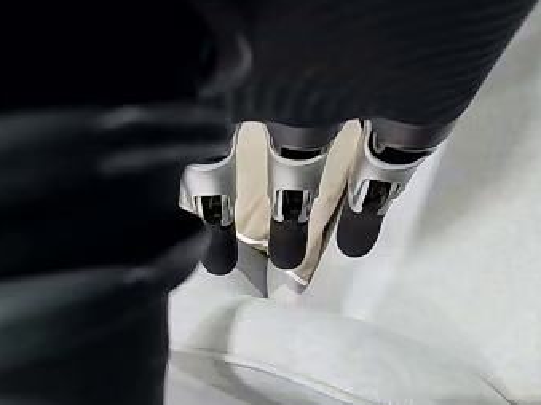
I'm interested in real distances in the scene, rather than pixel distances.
Quick check: how far is the point at <50, 157> from the point at <428, 102>? Roughly is fine. Answer in a sentence.
A straight line from the point at <50, 157> to the point at <428, 102> would be 57 millimetres long.
Measure how far the point at <281, 106> and the point at <535, 318> are from each other. Roughly is fine. Answer in a sentence.
The direct distance between the point at <281, 106> and the point at <535, 318> works out to 329 millimetres.
Need depth of the point at <252, 337> from the camera. Roughly is fine. Answer in a sentence.
From where the picture was taken, the point at <252, 337> is about 334 millimetres away.
How far off is the point at <535, 318> from whoever took this picture? Roughly is fine. Answer in a sentence.
From the lens, the point at <535, 318> is about 330 millimetres away.
Can you tell how much farther the camera is from the point at <281, 106> than from the point at <67, 402>? Roughly is fine. Answer in a sentence.
Along the optical axis, the point at <281, 106> lies beyond the point at <67, 402> by 24 millimetres.
Distance of the point at <391, 107> from the lens? Roughly is fine. Answer in a sentence.
The estimated depth of the point at <391, 107> from the camera is 79 millimetres.
Please determine how far apart the point at <391, 107> and the point at <252, 337> are. Roughly is fine. Answer in a sentence.
From the point at <391, 107> to the point at <252, 337> it is 280 millimetres.
If I'm looking through this camera, how far away is the point at <50, 157>? Roughly is fine. Answer in a sentence.
From the viewpoint of this photo, the point at <50, 157> is 47 millimetres away.
